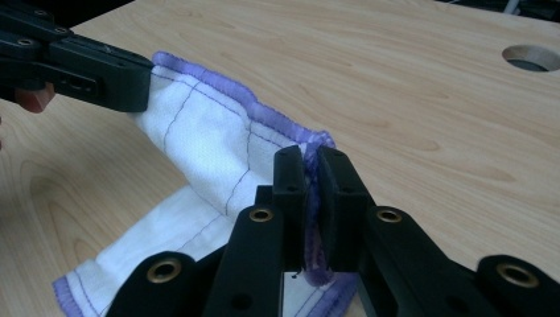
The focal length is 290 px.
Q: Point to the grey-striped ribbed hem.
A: I can't find the grey-striped ribbed hem in this picture.
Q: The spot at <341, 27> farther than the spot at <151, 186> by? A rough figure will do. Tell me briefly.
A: 0.14 m more distance.
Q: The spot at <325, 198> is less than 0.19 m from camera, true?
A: Yes.
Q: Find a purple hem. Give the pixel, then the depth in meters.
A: <316, 141>, 0.10 m
